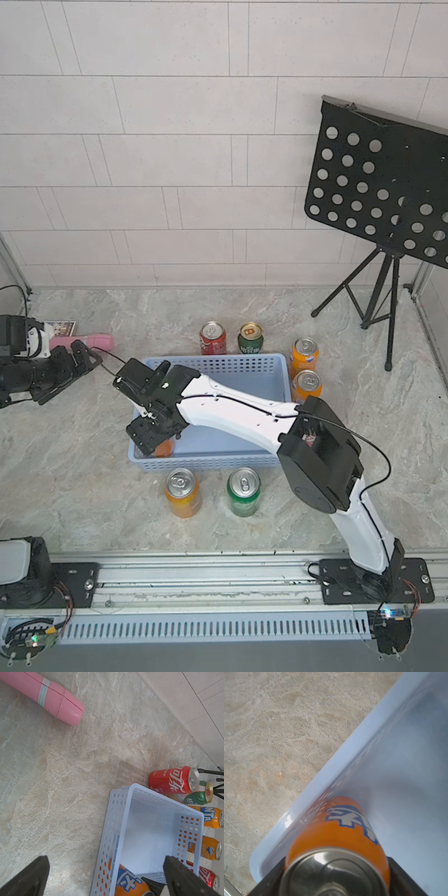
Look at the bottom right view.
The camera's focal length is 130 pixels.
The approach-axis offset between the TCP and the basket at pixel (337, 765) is two centimetres.
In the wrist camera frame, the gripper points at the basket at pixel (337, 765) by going up.
